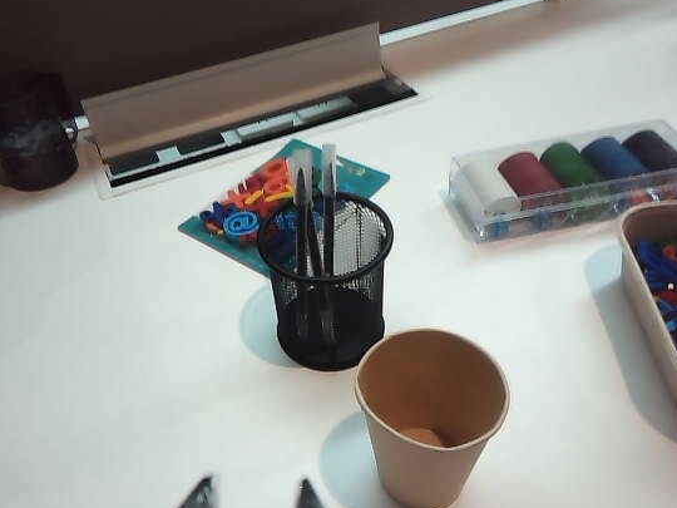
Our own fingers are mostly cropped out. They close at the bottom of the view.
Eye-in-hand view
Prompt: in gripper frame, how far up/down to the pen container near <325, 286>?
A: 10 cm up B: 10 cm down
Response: B

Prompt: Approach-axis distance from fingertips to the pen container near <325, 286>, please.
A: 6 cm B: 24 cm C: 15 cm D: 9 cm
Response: B

